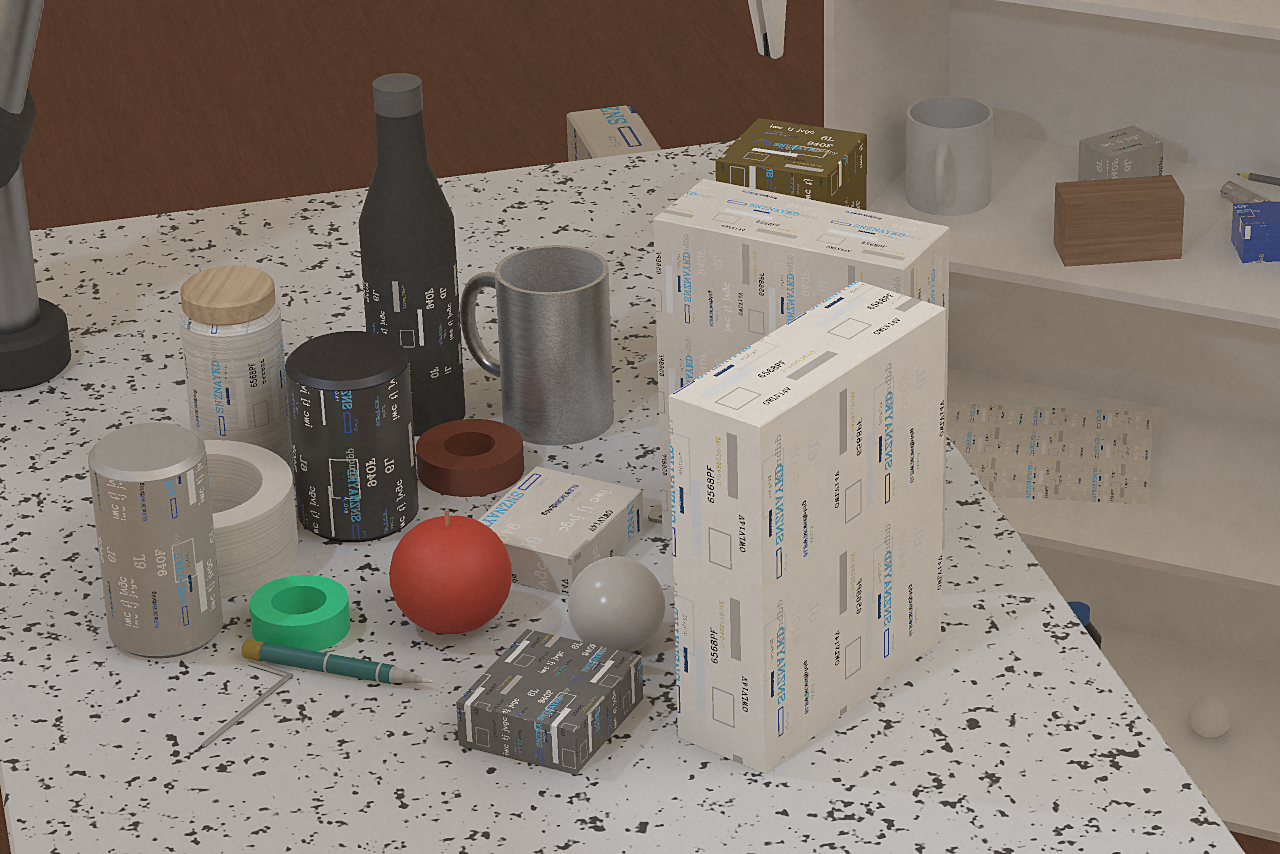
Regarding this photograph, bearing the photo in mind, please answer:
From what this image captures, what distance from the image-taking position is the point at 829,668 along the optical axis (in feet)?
6.12

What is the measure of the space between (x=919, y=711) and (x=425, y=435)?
41.7 centimetres

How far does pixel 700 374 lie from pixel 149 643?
13.91 inches

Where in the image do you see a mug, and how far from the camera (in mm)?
(549,342), 2141 mm

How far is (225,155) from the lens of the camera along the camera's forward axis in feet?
15.98

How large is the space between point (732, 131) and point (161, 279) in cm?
255.0

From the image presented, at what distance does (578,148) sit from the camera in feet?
13.84

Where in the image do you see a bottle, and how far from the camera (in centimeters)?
(412, 255), 213.2 centimeters

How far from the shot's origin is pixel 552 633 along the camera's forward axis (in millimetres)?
1976

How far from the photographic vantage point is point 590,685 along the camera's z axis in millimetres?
1871

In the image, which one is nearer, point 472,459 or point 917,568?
point 917,568

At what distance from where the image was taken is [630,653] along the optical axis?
1.90 metres

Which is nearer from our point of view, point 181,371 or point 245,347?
point 245,347

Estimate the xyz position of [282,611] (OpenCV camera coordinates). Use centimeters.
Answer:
(-20.8, 10.7, 199.6)

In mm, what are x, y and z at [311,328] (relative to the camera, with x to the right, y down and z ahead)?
(-223, -67, 2333)

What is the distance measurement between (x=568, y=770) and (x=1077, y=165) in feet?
5.47

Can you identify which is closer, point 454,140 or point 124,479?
point 124,479

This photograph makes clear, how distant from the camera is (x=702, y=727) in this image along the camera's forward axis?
185.9 cm

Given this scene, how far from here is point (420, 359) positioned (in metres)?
2.17
